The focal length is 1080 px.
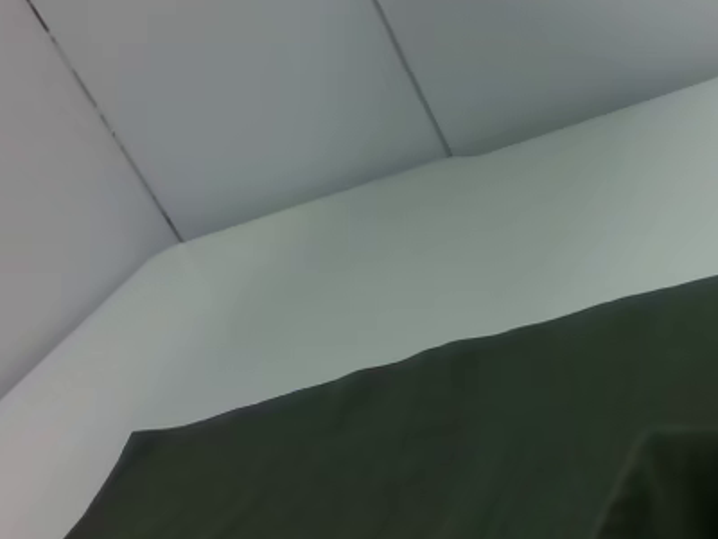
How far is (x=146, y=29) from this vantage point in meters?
1.09

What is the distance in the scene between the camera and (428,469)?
22.10 inches

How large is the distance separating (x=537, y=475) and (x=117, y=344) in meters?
0.61

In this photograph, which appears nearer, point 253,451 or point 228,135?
point 253,451

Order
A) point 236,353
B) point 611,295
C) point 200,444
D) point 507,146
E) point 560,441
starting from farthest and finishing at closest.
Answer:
point 507,146 > point 236,353 > point 200,444 > point 611,295 > point 560,441

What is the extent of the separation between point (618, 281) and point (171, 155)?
64.8cm

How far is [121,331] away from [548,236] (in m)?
0.48

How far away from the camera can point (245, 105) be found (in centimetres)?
109.4

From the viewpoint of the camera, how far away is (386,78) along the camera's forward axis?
101.0 centimetres

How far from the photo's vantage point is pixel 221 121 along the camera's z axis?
1.12 m

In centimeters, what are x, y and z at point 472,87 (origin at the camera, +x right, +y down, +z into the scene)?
(10.2, -16.4, 97.6)

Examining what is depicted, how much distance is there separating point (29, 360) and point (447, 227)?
1.538ft

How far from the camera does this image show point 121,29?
1104 mm

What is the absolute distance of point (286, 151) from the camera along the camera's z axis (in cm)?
110.5

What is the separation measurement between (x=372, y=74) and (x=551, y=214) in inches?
11.75

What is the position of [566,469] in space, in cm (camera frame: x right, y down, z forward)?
(9.7, 9.4, 49.9)

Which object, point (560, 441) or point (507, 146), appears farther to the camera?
point (507, 146)

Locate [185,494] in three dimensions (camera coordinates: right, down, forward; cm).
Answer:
(-10.6, 13.9, 67.9)

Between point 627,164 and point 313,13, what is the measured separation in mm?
353

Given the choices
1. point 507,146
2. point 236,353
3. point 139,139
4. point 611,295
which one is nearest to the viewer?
point 611,295

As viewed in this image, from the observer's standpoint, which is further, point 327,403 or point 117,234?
point 117,234

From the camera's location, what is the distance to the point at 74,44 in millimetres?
1137

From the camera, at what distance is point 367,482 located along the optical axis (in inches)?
22.90
